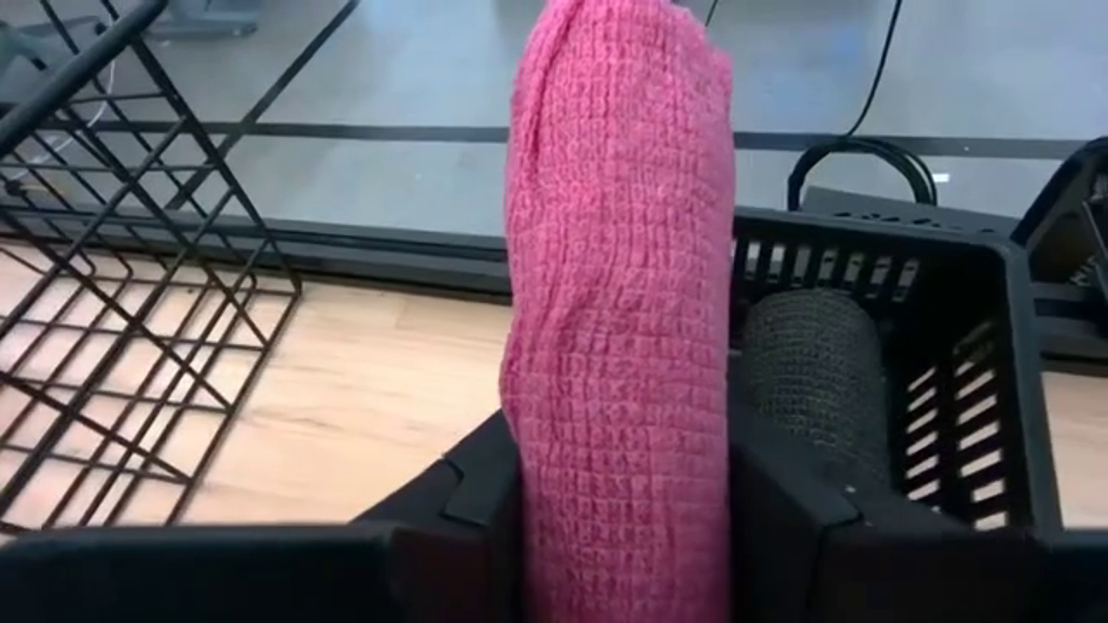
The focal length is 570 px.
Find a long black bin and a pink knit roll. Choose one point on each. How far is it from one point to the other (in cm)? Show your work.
Long black bin: pixel (970, 346), depth ≈ 14.4 cm
Pink knit roll: pixel (618, 225), depth ≈ 7.4 cm
Difference across the image ≈ 10.0 cm
Depth difference = 14.4 − 7.4 = 7.0 cm
Distance = √(difference across the image² + depth difference²) = √(10.0² + 7.0²) = 12.2 cm
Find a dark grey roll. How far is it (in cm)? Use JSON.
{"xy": [811, 398], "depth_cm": 13.9}
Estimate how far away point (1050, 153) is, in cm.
132.3
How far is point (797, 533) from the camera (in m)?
0.065
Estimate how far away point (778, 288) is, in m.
0.165
